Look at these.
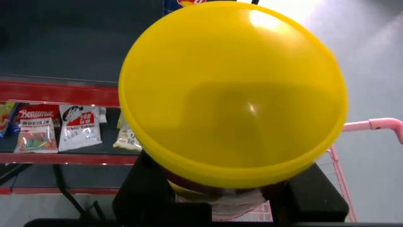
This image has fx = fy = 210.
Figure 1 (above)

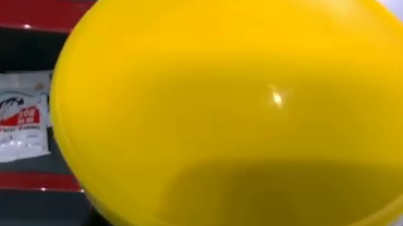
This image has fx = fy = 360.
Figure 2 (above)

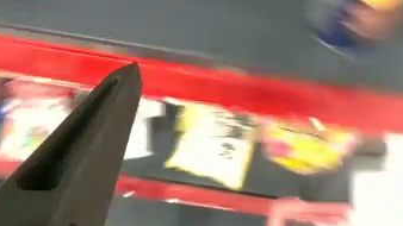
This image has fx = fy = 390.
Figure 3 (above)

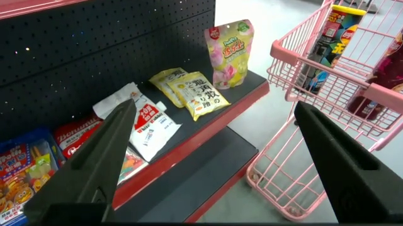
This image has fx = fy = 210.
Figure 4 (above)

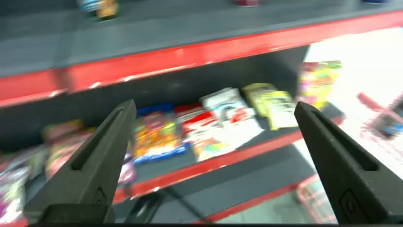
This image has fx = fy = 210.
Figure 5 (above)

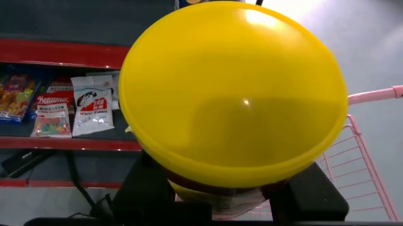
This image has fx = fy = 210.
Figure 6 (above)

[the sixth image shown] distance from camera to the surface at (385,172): 131 cm.
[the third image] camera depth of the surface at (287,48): 31 cm.
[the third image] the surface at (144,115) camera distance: 73 cm.
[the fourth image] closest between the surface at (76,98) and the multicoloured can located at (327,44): The multicoloured can located at (327,44).
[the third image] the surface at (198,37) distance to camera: 32 cm.
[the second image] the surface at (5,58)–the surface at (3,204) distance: 46 cm.
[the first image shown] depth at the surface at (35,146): 66 cm.
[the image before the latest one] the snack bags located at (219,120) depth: 73 cm.
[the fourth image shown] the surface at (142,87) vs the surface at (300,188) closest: The surface at (142,87).
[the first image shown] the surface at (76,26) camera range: 40 cm.
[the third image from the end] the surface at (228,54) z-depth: 62 cm.
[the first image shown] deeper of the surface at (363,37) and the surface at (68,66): The surface at (363,37).
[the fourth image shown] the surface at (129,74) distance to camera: 65 cm.
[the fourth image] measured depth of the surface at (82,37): 50 cm.
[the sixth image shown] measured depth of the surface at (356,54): 190 cm.
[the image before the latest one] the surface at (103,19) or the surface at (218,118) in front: The surface at (103,19).
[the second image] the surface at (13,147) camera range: 72 cm.
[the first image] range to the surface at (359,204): 134 cm.
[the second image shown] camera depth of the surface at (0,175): 71 cm.
